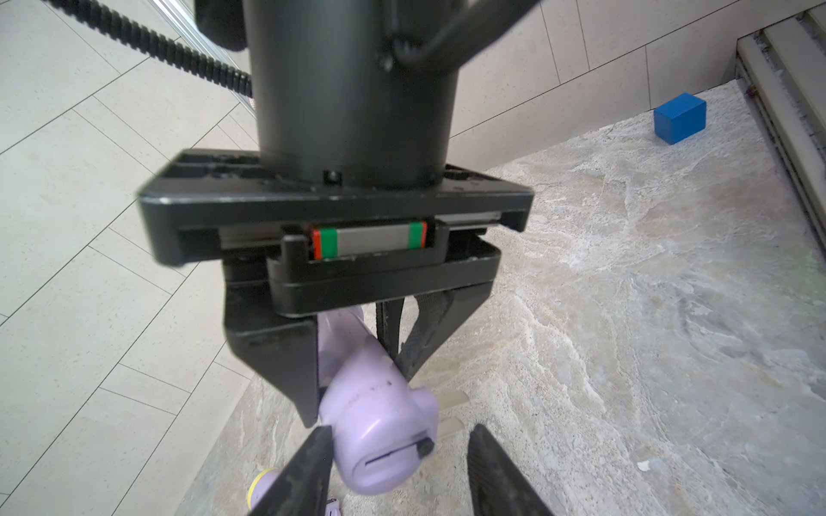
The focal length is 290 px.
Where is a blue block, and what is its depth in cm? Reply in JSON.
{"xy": [681, 115], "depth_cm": 29.2}
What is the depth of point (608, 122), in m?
0.437
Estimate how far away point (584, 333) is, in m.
0.254
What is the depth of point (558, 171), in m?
0.389
